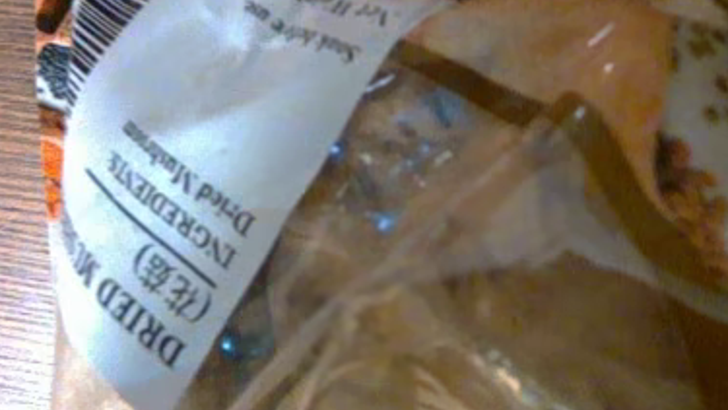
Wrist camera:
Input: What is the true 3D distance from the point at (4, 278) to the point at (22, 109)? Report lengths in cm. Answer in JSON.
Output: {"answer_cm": 4}
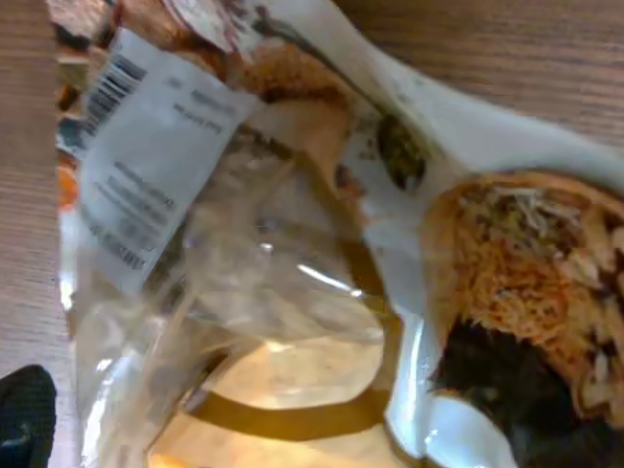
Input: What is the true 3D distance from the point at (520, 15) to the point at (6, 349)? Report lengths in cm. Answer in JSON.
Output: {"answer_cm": 21}
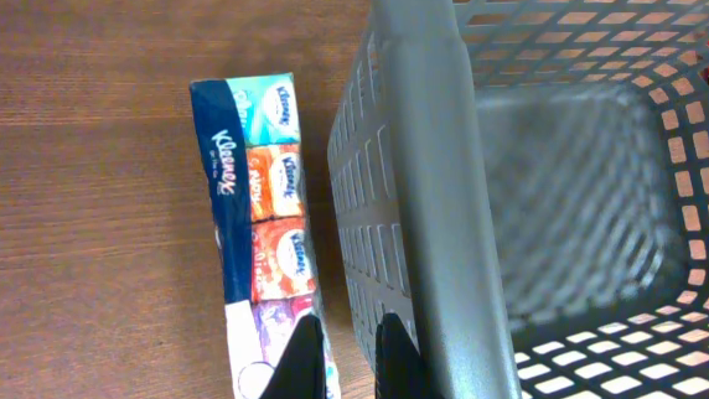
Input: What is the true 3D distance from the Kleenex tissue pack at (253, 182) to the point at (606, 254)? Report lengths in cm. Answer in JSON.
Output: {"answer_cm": 34}
